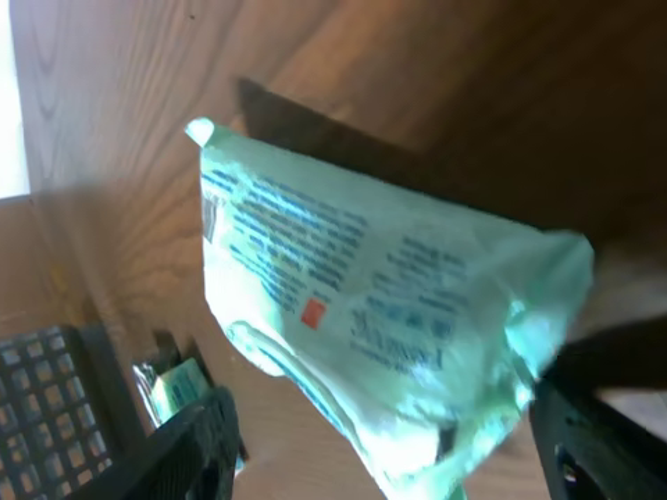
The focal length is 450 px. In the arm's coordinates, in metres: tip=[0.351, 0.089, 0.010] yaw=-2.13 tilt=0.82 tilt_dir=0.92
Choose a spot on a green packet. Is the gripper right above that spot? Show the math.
Green packet: at (380, 320)
Going straight down, the gripper lands at: (374, 413)
Offset right in the picture ≈ 0.002 m
Offset up in the picture ≈ 0.024 m
Picture right, in the arm's axes = (cos(yaw), sin(yaw)) = (cos(-2.13), sin(-2.13)) = (-0.531, -0.848)
Picture up, in the arm's axes = (-sin(yaw), cos(yaw)) = (0.848, -0.531)
Move = offset right × picture right + offset up × picture up = 0.002 × (-0.531, -0.848) + 0.024 × (0.848, -0.531) = (0.019, -0.014) m
New position = tip + move = (0.351, 0.089) + (0.019, -0.014) = (0.370, 0.075) m
Distance to move = √(0.019² + (-0.014)²) = 0.024 m
Lined up (within 0.02 m)? 0.024 ≥ 0.02, so no
